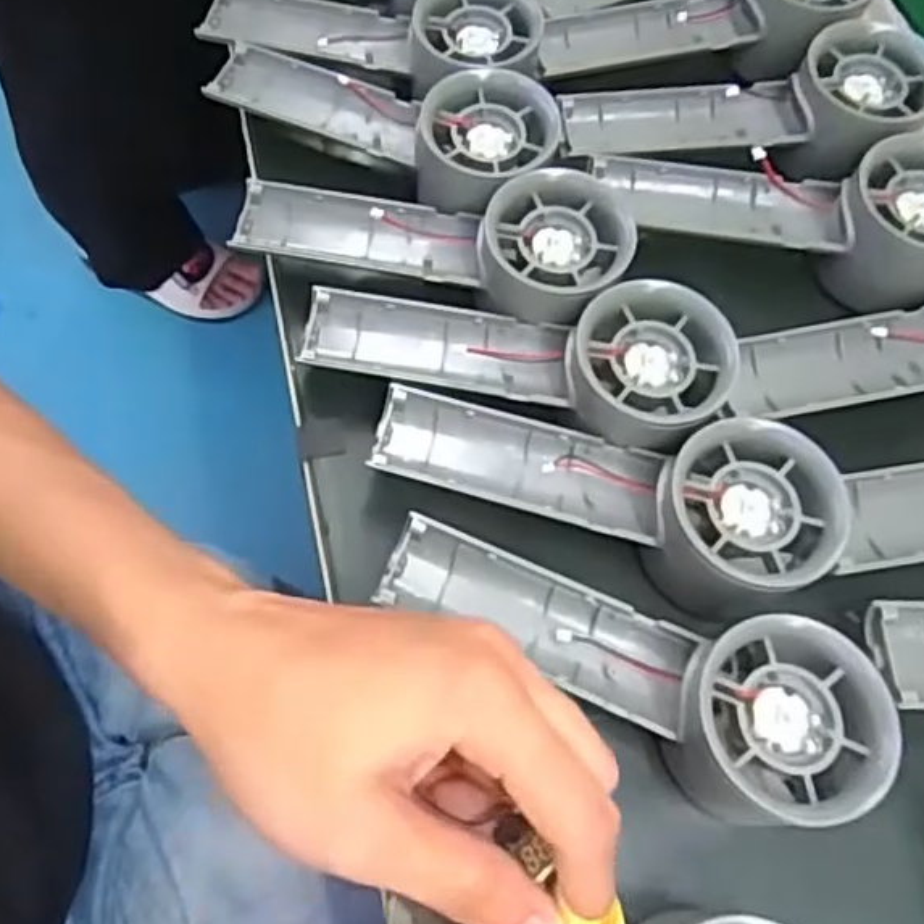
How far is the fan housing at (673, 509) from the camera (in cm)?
33.1
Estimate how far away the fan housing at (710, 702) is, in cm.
29.9
